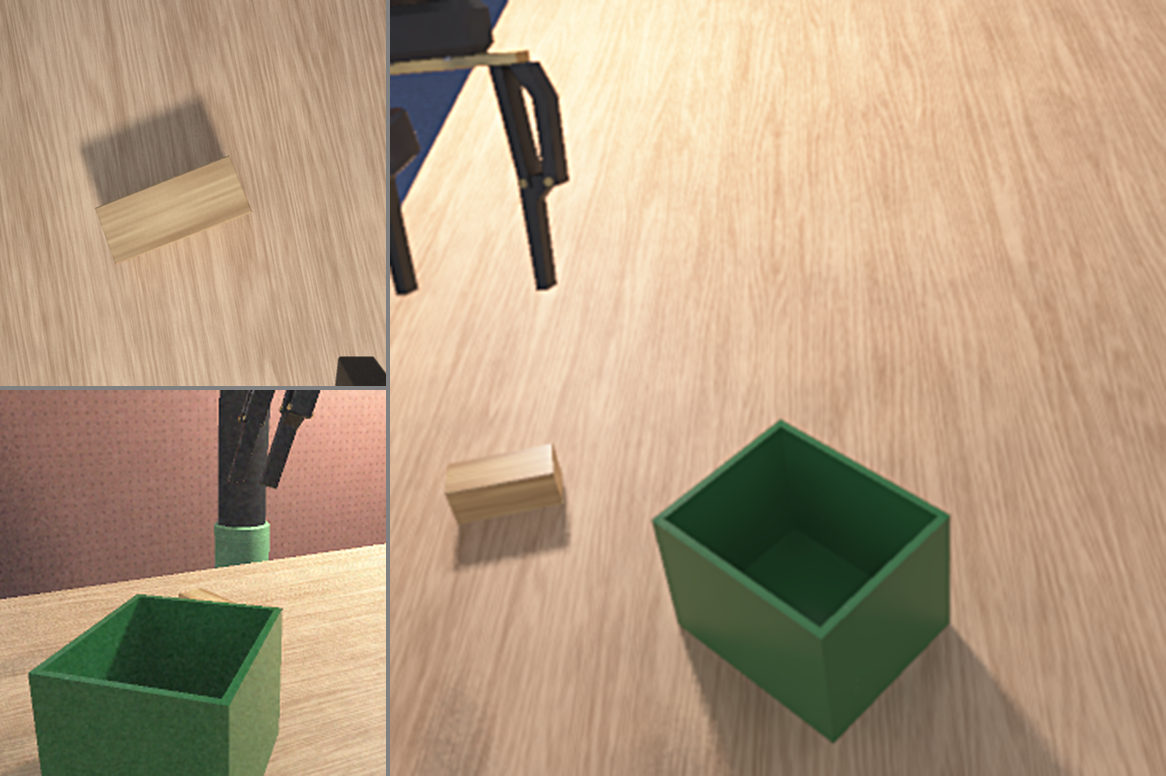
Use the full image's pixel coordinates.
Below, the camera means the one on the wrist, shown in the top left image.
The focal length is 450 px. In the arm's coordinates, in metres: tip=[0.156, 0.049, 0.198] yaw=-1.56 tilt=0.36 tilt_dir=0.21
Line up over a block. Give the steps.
Block: pixel (173, 210)
Where the gripper would land: (177, 288)
Gap right in the image ≈ -0.001 m
Gap up in the image ≈ 0.038 m
Image right, in the arm's axes = (cos(yaw), sin(yaw)) = (cos(-1.56), sin(-1.56)) = (0.011, -1.000)
Image up, in the arm's axes = (-sin(yaw), cos(yaw)) = (1.000, 0.011)
Move = gap right × image right + gap up × image up = -0.001 × (0.011, -1.000) + 0.038 × (1.000, 0.011) = (0.038, 0.001) m
Goal = tip + move = (0.156, 0.049) + (0.038, 0.001) = (0.194, 0.050) m
Distance to move = √(0.038² + 0.001²) = 0.038 m
Lined up before the move (within 0.02 m)? 0.038 ≥ 0.02, so no
